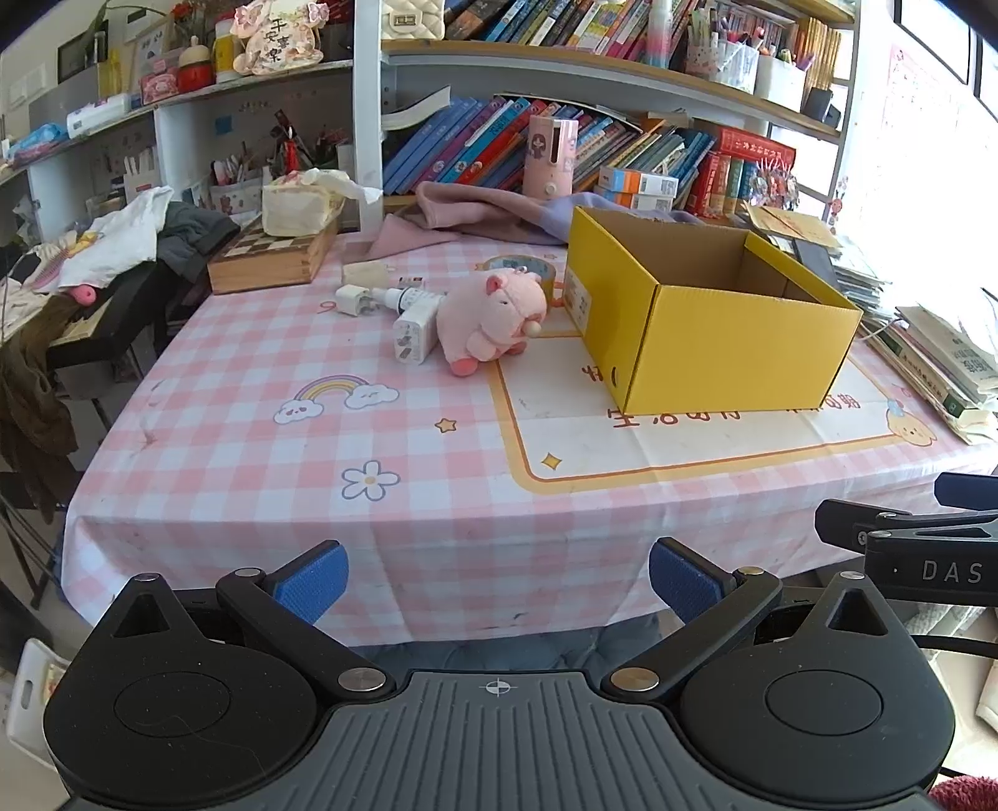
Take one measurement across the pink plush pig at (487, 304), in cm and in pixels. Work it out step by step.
Real size ≈ 7.6 cm
Edge pixels: (473, 272), (508, 354)
Apparent size = sqrt((508 - 473)^2 + (354 - 272)^2) = 89 px
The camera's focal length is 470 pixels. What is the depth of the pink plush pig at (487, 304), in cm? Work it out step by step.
Distance = focal length * real size / apparent size = 470 * 7.6 / 89 = 40.1 cm
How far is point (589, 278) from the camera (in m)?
0.44
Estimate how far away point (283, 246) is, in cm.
53.1
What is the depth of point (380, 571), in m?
0.32
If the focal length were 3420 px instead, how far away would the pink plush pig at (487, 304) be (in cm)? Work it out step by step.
Distance = focal length * real size / apparent size = 3420 * 7.6 / 89 = 292.0 cm
